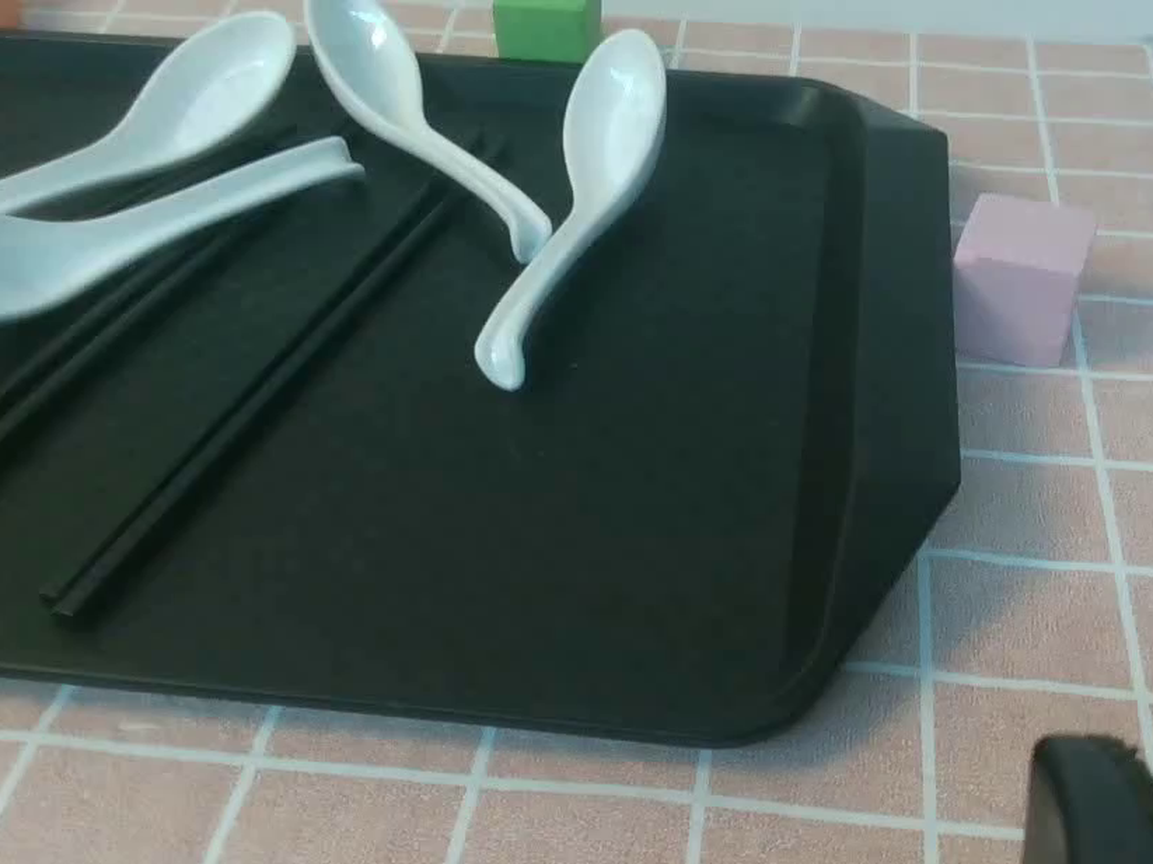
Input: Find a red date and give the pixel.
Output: I can't answer that: there isn't a red date in the photo.
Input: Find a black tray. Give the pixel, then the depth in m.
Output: x=610, y=560, 0.33m
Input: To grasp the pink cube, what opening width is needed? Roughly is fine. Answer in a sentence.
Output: That'd be about 0.04m.
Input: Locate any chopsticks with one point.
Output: x=245, y=406
